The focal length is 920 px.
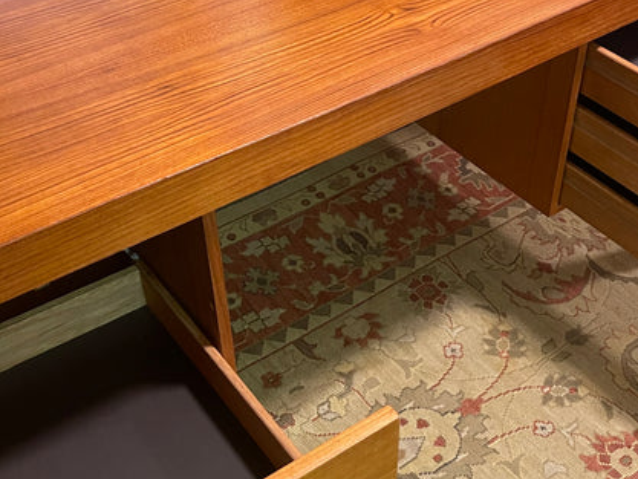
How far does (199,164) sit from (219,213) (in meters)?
0.97

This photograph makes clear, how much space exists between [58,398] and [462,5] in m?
0.66

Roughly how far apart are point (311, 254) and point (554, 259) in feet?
1.47

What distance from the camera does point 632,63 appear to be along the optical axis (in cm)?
130

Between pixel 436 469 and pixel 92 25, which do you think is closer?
pixel 92 25

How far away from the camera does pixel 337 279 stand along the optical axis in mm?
1656

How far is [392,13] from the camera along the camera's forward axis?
1.05 meters

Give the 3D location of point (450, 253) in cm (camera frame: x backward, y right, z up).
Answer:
(-169, 24, -3)

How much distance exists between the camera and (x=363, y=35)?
3.32 feet

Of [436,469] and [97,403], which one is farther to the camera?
[436,469]

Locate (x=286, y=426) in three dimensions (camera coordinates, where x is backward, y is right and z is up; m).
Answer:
(-1.43, -0.05, -0.29)

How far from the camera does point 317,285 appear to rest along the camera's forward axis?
64.8 inches

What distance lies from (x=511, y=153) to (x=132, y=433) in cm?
75

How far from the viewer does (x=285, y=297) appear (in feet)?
5.34

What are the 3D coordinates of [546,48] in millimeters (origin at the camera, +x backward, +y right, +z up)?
(-1067, 267, 224)

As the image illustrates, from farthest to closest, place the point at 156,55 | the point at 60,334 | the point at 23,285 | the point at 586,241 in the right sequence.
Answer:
the point at 586,241 > the point at 60,334 > the point at 156,55 > the point at 23,285

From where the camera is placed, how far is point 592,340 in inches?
60.1

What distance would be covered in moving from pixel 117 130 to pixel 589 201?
2.48ft

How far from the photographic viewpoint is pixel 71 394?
112 centimetres

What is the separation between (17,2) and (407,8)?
1.45 feet

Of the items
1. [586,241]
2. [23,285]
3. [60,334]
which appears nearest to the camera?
[23,285]

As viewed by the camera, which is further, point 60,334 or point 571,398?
point 571,398

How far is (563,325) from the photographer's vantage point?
61.2 inches
